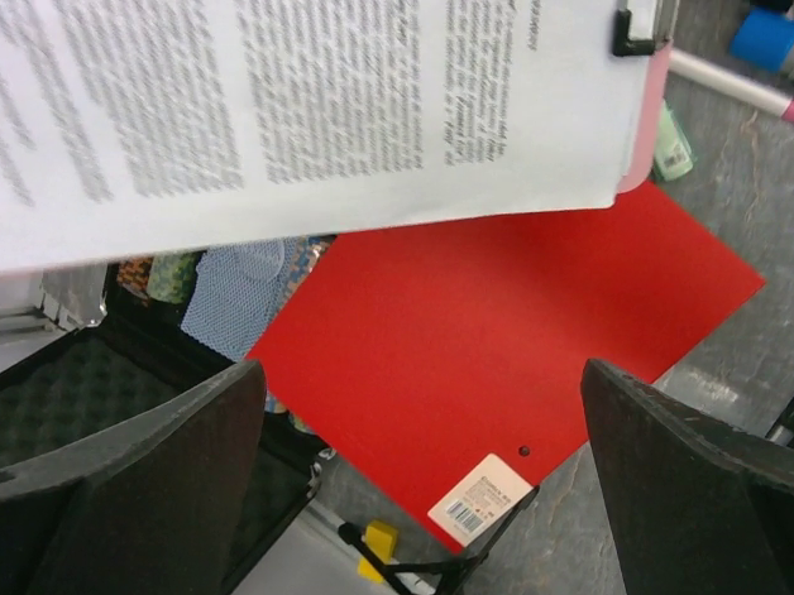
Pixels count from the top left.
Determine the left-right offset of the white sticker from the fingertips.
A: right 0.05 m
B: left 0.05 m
A
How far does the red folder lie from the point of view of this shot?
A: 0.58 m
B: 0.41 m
B
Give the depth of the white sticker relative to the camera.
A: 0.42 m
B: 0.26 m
A
